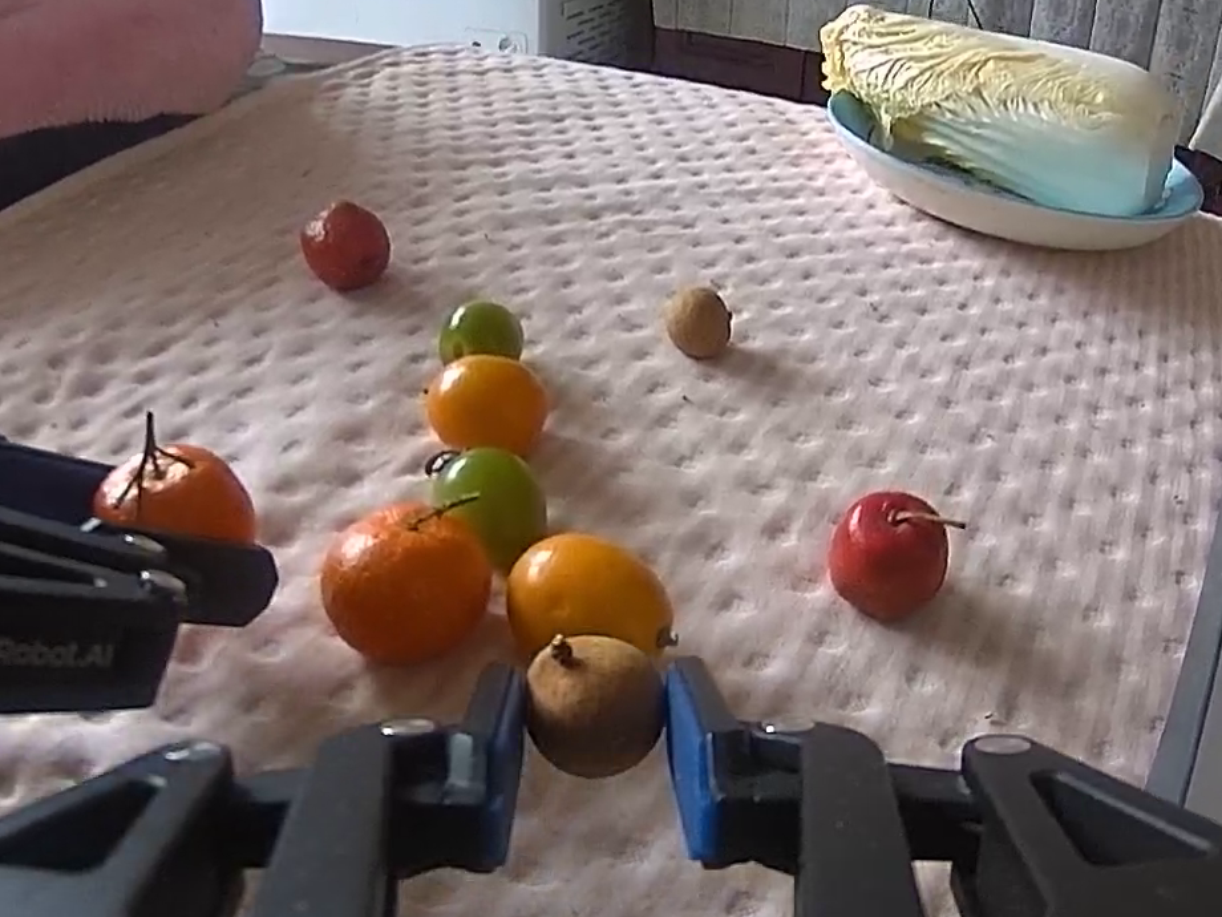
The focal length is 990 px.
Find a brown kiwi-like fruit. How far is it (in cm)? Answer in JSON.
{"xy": [597, 697], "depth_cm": 12.9}
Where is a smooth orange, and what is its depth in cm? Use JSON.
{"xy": [405, 577], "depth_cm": 21.1}
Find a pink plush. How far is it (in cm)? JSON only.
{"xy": [117, 13], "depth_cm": 44.4}
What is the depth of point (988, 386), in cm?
32.4
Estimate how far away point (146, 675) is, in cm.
13.8
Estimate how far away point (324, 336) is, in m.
0.341
